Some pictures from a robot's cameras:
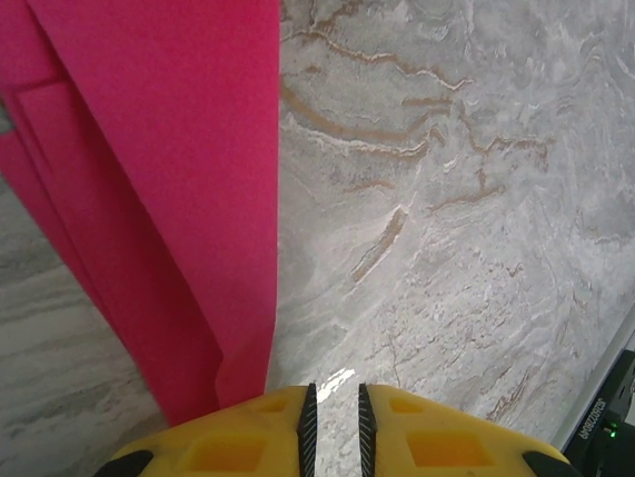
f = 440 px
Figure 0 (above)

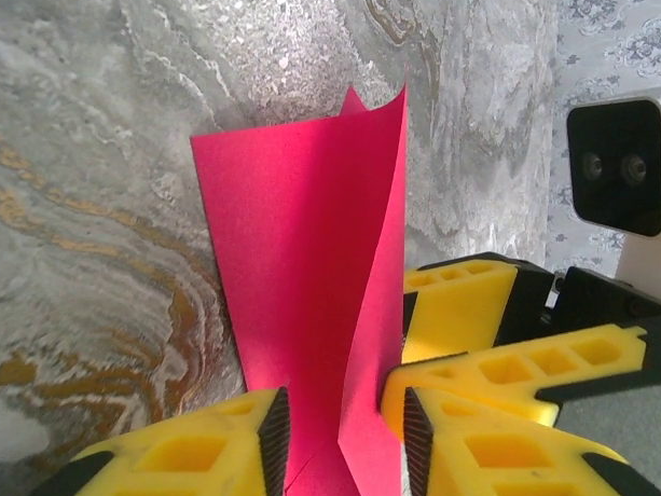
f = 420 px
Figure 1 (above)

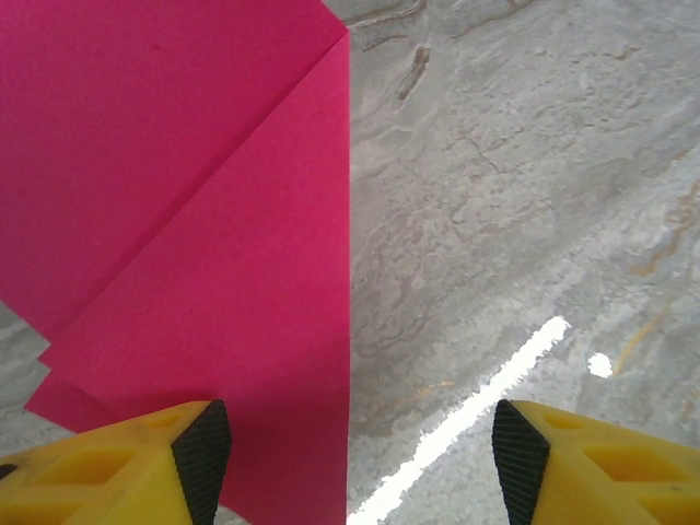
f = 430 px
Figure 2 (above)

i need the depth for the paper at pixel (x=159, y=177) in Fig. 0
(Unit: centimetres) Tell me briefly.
The camera is 7.0 centimeters from the paper at pixel (x=159, y=177) in Fig. 0.
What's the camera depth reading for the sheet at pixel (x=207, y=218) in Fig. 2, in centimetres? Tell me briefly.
The depth is 9.4 centimeters.
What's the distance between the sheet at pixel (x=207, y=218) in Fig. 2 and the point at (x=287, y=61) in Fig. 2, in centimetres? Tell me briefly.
About 3.7 centimeters.
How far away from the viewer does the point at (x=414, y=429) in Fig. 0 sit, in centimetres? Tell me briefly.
About 6.8 centimeters from the camera.
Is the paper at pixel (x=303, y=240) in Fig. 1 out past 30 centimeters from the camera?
No.
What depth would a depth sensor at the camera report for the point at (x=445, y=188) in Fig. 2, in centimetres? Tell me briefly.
The camera is 15.7 centimeters from the point at (x=445, y=188) in Fig. 2.
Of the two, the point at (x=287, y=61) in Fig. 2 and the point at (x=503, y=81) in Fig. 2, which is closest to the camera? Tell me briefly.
Looks like the point at (x=287, y=61) in Fig. 2.
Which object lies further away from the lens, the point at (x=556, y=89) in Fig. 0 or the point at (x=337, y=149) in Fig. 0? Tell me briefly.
The point at (x=556, y=89) in Fig. 0 is more distant.
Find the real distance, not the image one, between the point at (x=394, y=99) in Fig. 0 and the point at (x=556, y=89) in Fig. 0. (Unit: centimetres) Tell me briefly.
Estimated: 10.4 centimeters.
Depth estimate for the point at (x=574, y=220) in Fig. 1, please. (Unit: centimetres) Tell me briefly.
Approximately 56.5 centimeters.
